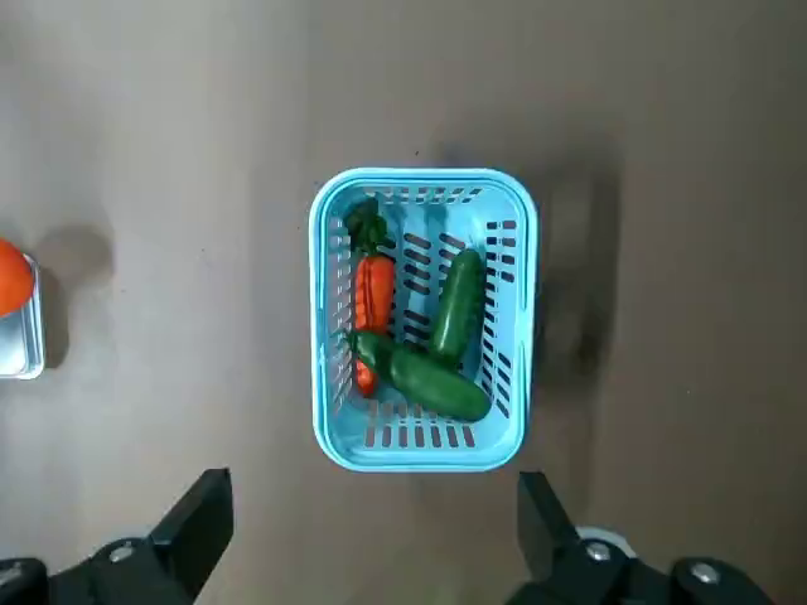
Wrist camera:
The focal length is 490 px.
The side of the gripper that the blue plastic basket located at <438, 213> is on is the right.
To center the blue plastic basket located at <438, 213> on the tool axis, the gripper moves 4.5 cm right and 11.2 cm up.
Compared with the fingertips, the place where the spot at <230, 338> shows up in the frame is higher.
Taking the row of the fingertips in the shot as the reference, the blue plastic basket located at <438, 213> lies above it.
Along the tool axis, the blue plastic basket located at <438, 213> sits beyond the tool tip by 43.1 cm.
